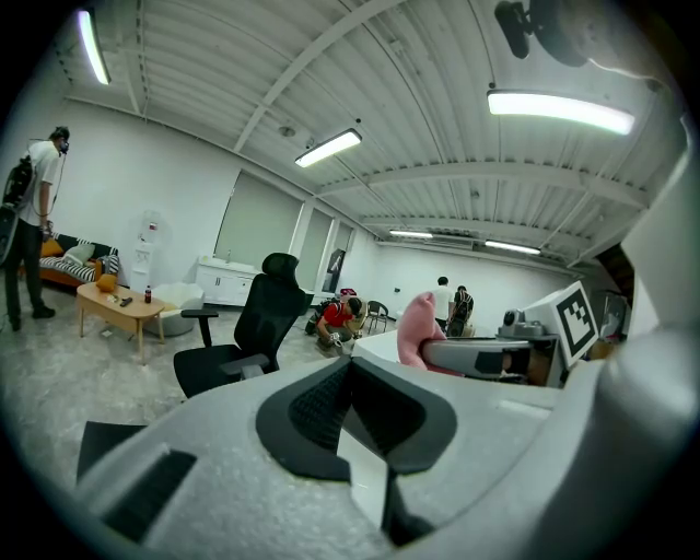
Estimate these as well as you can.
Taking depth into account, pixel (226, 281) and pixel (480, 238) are 211.2 in apart.
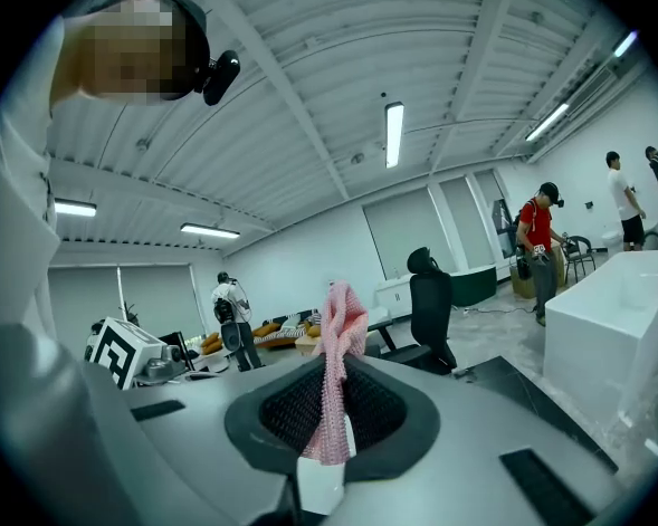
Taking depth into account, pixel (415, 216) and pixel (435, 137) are 63.0 in apart.
